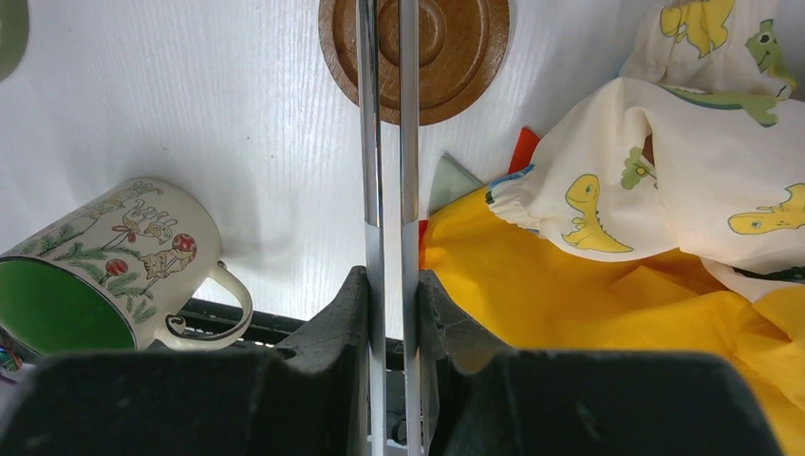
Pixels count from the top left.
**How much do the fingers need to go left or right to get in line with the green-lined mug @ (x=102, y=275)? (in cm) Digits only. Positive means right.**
-17.6

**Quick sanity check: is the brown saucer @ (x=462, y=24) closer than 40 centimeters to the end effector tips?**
Yep.

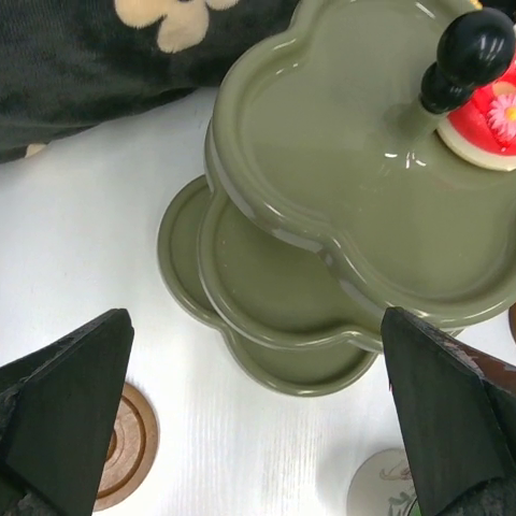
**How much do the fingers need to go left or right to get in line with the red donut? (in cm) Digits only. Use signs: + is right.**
11.7

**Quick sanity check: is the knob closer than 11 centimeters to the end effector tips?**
Nope.

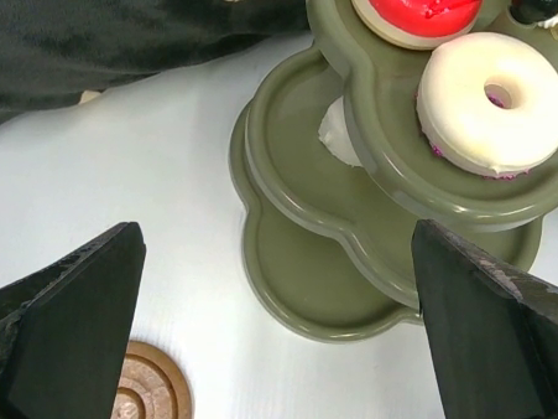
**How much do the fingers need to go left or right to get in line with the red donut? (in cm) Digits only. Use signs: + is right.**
6.4

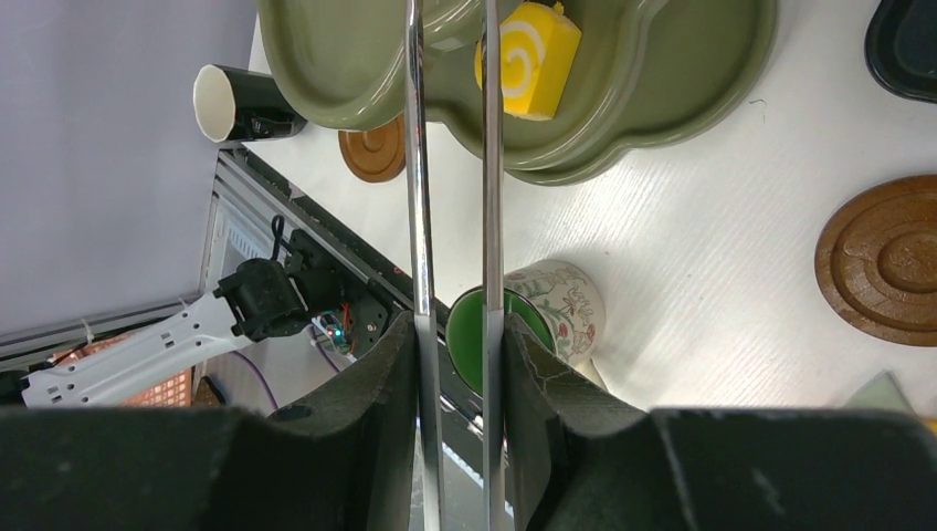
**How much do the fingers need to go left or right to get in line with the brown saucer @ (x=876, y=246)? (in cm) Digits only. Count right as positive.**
27.1

